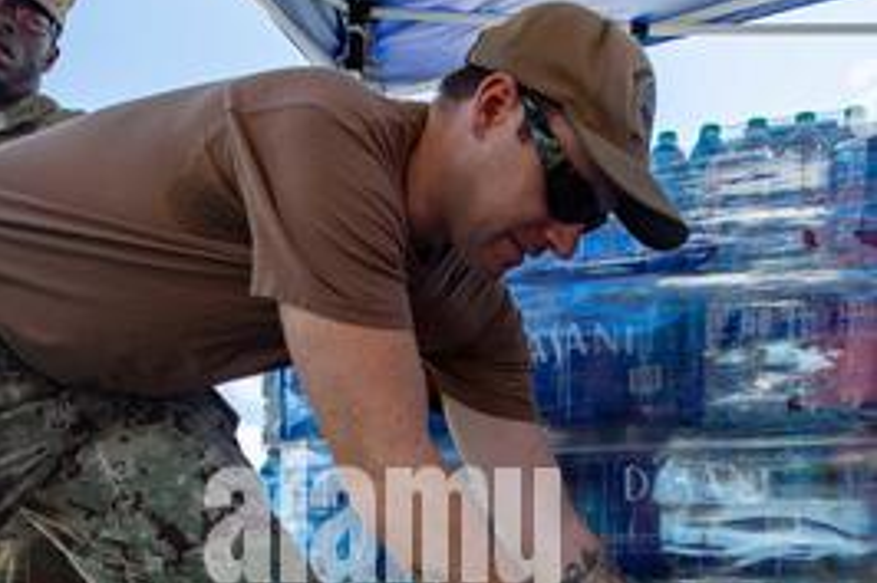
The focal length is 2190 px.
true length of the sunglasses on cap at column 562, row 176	0.5 ft.
